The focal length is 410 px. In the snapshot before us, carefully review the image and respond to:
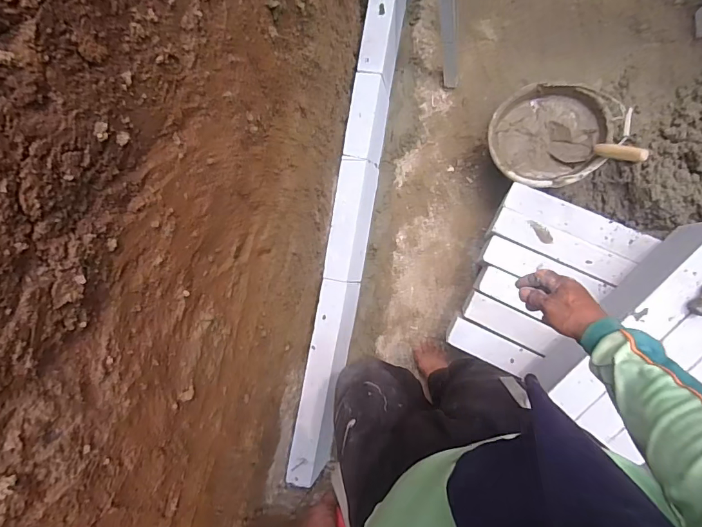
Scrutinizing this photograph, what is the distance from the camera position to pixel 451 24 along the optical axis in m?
1.136

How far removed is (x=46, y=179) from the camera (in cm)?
35.4

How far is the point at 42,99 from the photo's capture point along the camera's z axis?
337 mm

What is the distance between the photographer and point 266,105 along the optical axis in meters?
0.732

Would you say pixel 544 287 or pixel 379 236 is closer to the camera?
pixel 544 287

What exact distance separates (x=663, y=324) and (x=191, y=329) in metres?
0.905

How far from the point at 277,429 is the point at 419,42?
124.4 cm

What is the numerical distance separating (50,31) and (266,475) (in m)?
1.026

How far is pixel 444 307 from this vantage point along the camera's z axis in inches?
51.75

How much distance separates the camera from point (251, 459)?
943mm

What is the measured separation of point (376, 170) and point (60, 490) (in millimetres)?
1115

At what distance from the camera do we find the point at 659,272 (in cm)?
89.2

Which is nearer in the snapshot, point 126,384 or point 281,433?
point 126,384

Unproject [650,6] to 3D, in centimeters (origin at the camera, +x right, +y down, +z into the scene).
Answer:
(88.0, -75.7, 121.3)

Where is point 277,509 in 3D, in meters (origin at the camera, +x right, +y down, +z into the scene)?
(-0.194, 0.653, 1.095)

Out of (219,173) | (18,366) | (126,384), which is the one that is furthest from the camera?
(219,173)

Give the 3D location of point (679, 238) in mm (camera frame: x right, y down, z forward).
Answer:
(760, -59, 953)

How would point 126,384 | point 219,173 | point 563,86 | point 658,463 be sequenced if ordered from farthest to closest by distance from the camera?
point 563,86 > point 219,173 > point 126,384 > point 658,463

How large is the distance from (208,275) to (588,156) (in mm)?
1017

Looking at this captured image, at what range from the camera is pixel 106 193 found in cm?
42.5

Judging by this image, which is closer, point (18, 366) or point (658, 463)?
point (18, 366)

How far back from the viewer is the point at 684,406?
0.399 metres

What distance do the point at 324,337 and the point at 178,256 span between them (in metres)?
0.689
